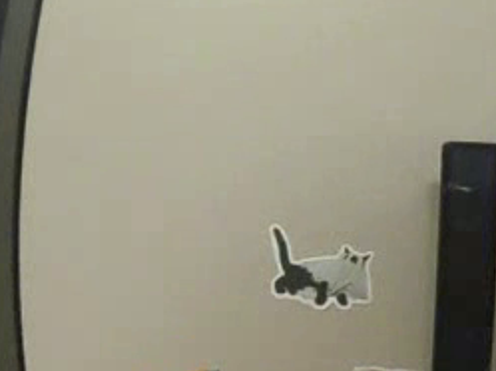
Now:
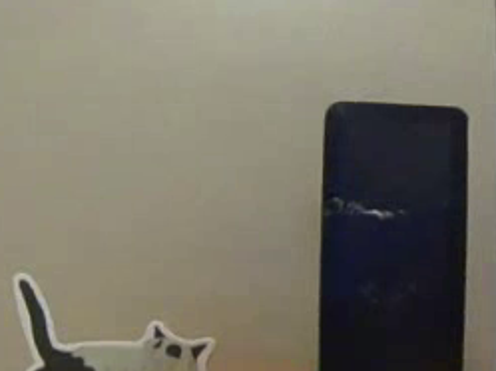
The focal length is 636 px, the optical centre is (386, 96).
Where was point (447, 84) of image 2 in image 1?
[493, 141]
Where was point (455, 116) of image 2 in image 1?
out of view
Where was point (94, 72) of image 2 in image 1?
[308, 122]
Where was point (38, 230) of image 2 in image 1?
[280, 205]
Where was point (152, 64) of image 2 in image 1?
[339, 118]
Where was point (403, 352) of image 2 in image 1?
[473, 255]
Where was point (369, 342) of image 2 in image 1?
[459, 250]
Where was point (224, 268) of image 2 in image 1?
[377, 220]
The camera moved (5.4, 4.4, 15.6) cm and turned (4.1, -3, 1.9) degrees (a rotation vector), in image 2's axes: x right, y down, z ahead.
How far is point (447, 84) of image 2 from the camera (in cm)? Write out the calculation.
Same point in image 1: (493, 141)
Lens distortion: too large to triangulate
Depth by eye ≈ 16.7 cm
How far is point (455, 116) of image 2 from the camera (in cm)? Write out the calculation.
Same point in image 1: out of view, so can't triangulate
Depth by eye ≈ 12.7 cm
